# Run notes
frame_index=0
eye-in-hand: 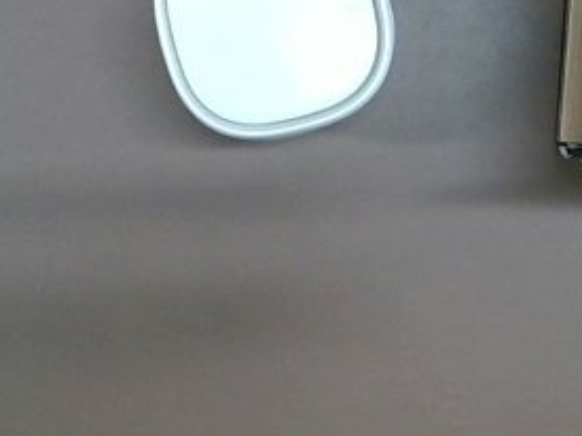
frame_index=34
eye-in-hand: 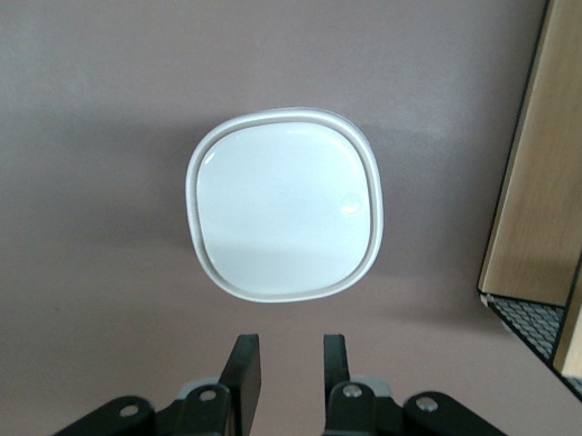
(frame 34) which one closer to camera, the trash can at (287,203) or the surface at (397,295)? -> the trash can at (287,203)
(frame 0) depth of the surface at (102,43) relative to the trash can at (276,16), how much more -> 14.0 centimetres
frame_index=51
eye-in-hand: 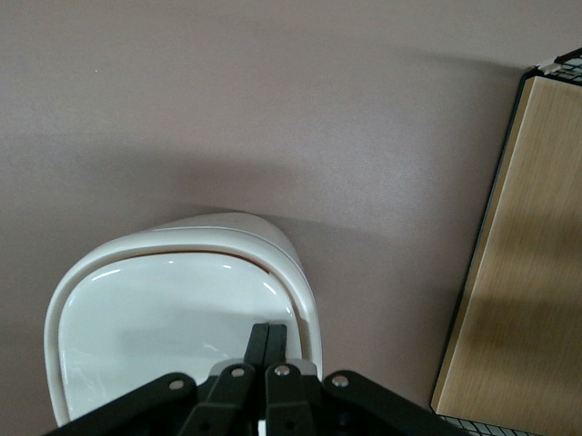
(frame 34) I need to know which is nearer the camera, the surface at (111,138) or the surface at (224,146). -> the surface at (224,146)
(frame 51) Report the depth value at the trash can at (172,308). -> 15.5 centimetres
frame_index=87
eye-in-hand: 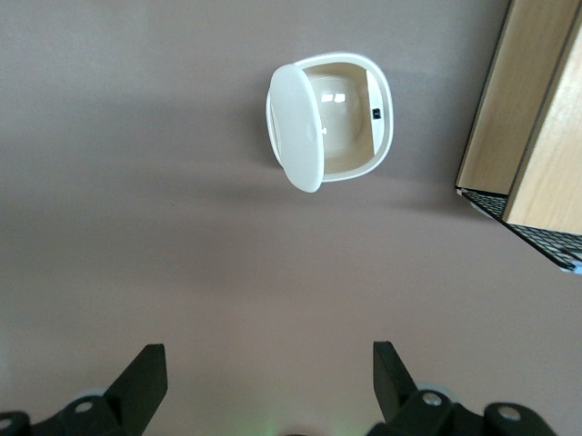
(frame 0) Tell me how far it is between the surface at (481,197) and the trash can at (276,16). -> 22.5 centimetres
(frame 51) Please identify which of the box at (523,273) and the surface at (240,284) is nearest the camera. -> the surface at (240,284)
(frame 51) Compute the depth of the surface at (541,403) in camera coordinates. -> 29.6 centimetres
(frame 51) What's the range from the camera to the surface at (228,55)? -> 27.4 centimetres
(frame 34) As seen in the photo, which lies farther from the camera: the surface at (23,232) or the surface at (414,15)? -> the surface at (23,232)
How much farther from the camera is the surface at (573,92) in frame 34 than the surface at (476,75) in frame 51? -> 8.7 centimetres
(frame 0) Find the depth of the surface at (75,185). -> 61.4 centimetres
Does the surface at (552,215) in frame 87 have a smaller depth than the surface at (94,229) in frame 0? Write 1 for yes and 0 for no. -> 1
